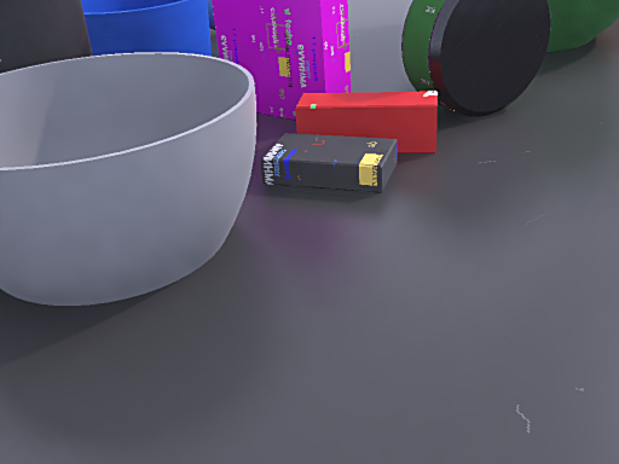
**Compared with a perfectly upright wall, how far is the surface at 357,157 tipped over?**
90°

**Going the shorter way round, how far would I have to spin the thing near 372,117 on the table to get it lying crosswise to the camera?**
9°

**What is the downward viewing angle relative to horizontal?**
29°

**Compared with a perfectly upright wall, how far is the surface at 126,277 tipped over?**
26°

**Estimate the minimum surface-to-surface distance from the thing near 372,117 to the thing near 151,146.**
2 inches

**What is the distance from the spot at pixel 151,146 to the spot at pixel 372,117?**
6 inches

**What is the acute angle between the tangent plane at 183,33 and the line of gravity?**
2°

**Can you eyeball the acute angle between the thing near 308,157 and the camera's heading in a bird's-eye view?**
70°

